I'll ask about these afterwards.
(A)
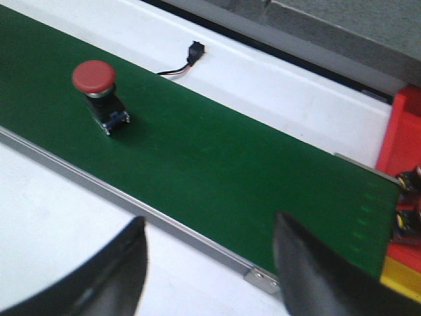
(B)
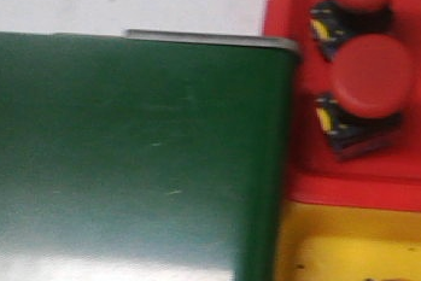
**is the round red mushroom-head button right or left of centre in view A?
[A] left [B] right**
A

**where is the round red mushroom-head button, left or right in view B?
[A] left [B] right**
B

